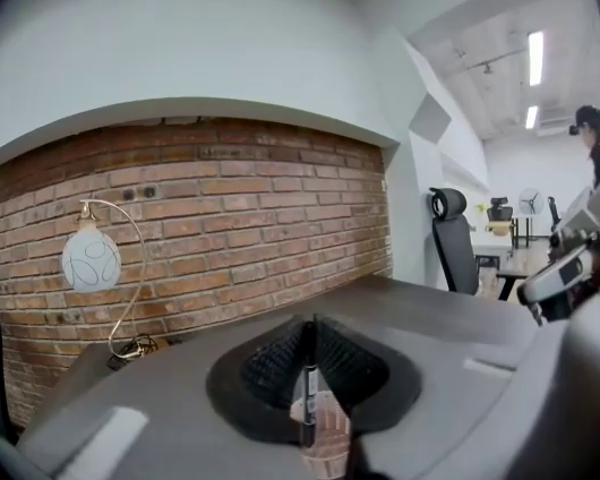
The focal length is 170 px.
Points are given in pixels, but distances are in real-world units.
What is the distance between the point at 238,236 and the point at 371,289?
1.780ft

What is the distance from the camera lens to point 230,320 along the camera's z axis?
1.701 feet

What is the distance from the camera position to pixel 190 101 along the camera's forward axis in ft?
1.10

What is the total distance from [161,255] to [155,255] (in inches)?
0.69

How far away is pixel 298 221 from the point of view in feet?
2.06

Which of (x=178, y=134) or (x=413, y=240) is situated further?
(x=413, y=240)

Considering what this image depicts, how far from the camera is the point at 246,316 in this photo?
1.785ft

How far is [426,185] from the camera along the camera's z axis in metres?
0.74

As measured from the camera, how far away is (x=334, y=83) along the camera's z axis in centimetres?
53.2

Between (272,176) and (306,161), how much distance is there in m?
0.16

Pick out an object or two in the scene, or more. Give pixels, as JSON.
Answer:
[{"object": "cup", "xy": [328, 459]}, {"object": "thin dark pen", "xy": [306, 400]}]

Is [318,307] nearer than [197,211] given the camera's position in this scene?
No

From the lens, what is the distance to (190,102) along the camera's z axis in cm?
33.8

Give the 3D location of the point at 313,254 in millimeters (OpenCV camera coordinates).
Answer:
(51, 56, 663)

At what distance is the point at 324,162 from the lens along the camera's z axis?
677 mm

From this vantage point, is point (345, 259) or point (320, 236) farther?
point (345, 259)

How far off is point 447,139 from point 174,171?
194.0 centimetres

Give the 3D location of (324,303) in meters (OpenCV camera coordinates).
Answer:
(0.086, 0.229, 0.586)
